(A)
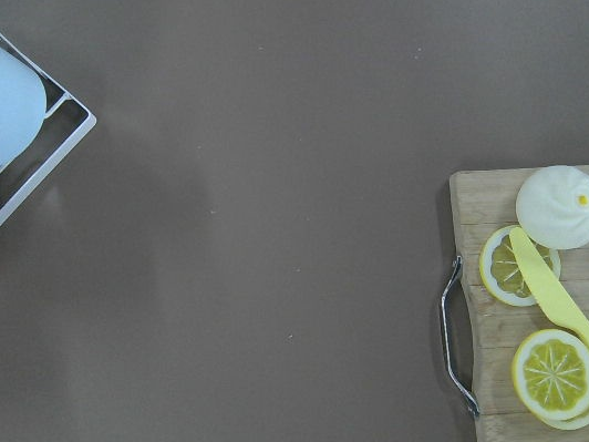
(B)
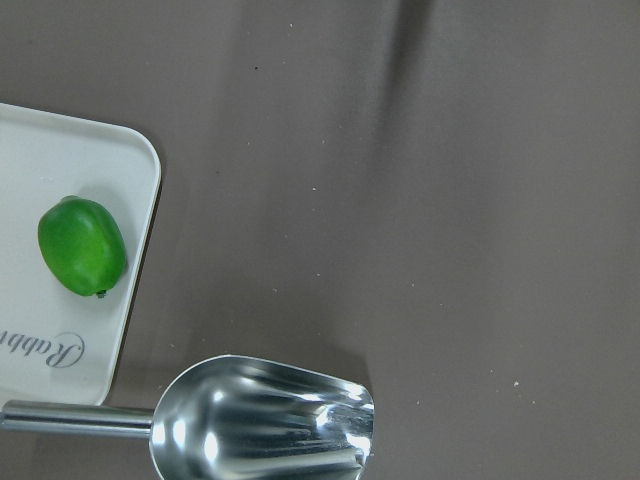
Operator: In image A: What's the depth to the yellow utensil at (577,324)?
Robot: 36.6 cm
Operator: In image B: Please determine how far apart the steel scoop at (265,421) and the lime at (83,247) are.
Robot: 16.8 cm
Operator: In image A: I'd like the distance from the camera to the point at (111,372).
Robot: 37.1 cm
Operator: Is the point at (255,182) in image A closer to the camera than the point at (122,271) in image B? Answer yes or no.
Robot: No
